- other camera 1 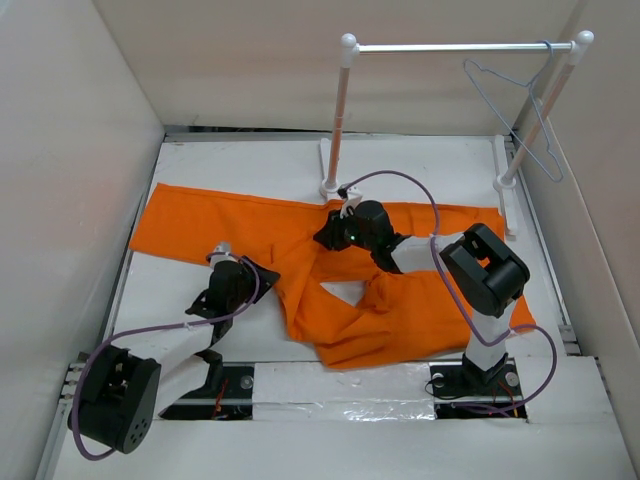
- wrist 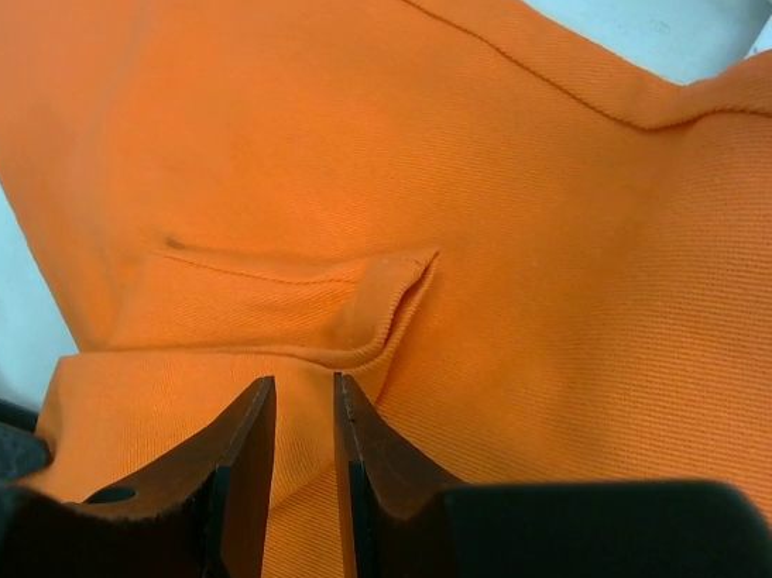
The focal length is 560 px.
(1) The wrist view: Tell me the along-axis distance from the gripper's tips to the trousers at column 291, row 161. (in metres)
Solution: 0.124
